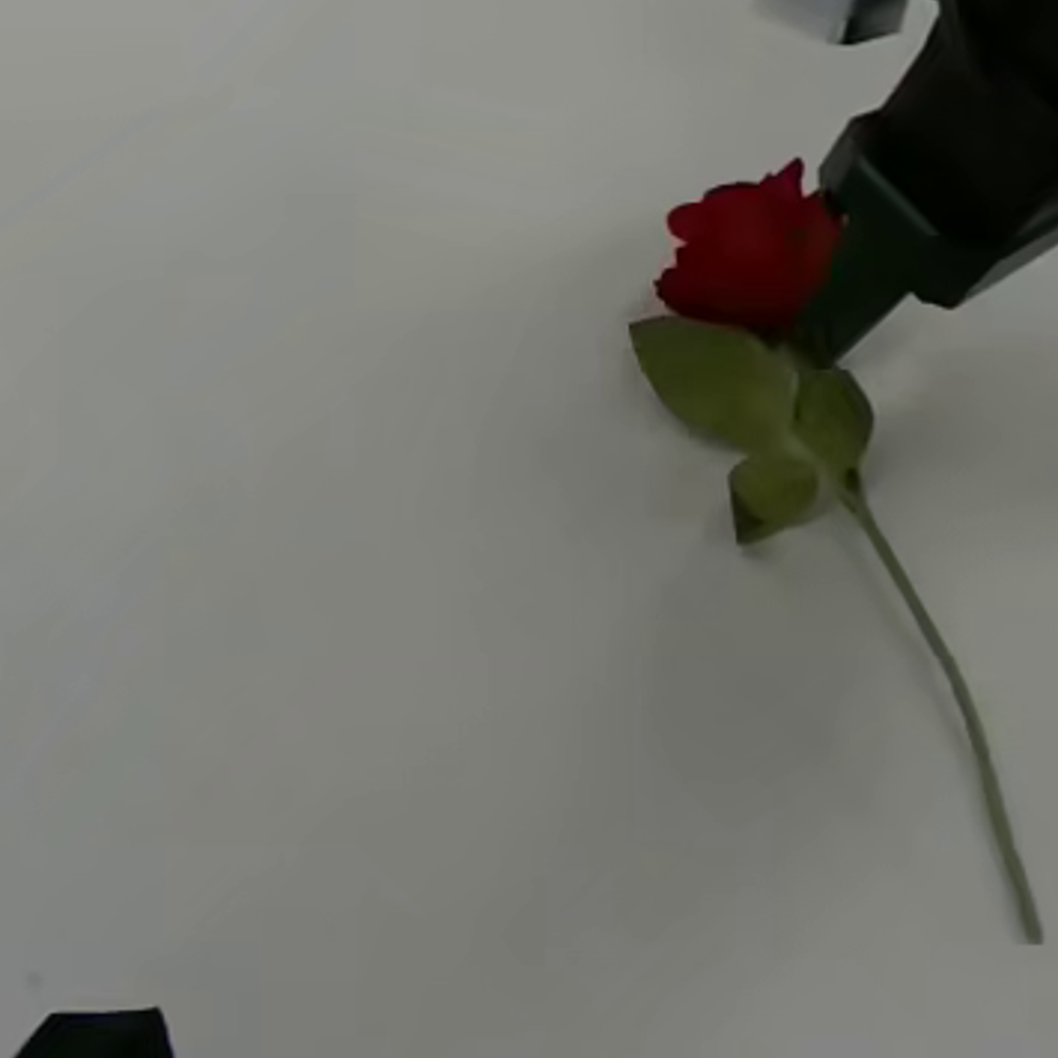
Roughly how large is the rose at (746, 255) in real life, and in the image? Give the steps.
Real span ≈ 5.7 cm
Edge pixels: (732, 325), (764, 176)
Apparent span = √((764 - 732)² + (325 - 176)²) = 152 px
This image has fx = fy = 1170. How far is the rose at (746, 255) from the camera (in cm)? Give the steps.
Depth = focal length × real span / apparent span = 1170 × 5.7 / 152 = 43.9 cm
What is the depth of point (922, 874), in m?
0.411
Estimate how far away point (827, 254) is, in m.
0.425
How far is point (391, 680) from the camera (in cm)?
38.8
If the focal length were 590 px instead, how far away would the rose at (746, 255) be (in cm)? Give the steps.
Depth = focal length × real span / apparent span = 590 × 5.7 / 152 = 22.1 cm
